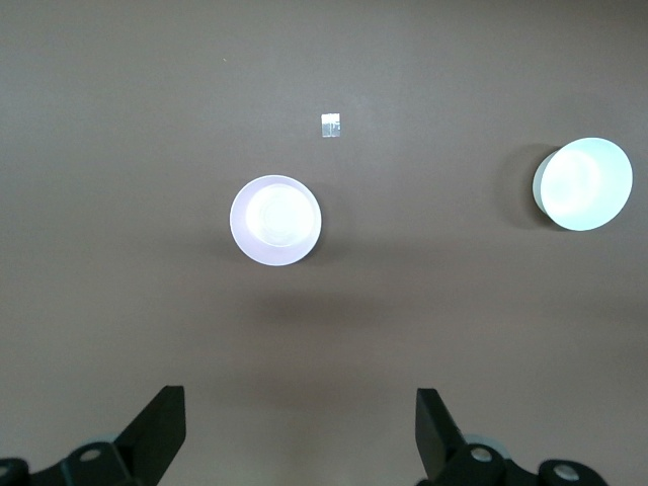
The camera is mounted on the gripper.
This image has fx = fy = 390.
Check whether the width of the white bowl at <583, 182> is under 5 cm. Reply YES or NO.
NO.
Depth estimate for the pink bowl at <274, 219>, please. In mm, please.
542 mm.
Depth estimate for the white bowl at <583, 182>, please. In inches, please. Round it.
21 in.
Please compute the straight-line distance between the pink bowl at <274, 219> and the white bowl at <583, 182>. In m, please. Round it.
0.42 m.
